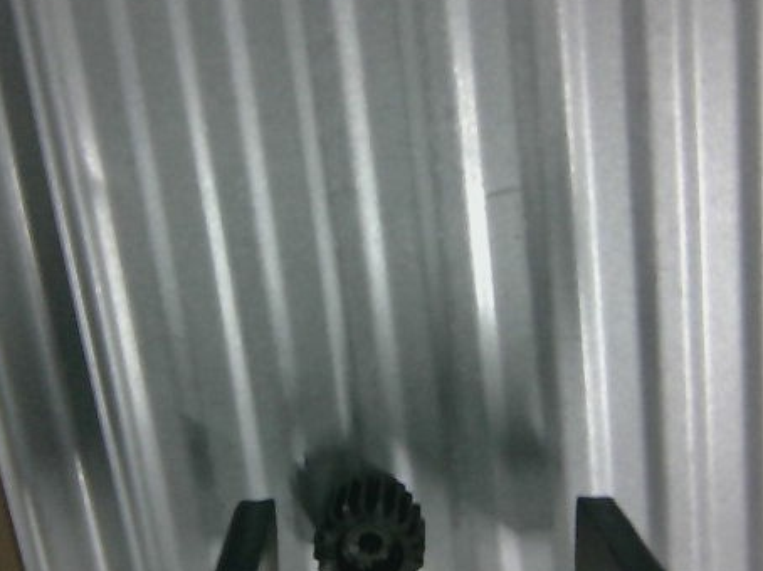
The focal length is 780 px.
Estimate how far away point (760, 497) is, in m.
0.16
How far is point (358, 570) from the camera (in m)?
0.15
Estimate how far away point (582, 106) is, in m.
0.14
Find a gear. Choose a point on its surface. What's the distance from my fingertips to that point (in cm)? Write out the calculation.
Where the fingertips would meet: at (423, 538), depth ≈ 16.0 cm
Gear: at (372, 534), depth ≈ 15.3 cm
Ahead = object depth - fingertip depth = 15.3 - 16.0 = -0.7 cm
Right of the fingertips ≈ -1.1 cm
Down from the fingertips ≈ -0.3 cm
Distance = √(ahead² + right² + down²) = √((-0.7)² + (-1.1)² + (-0.3)²) = 1.3 cm
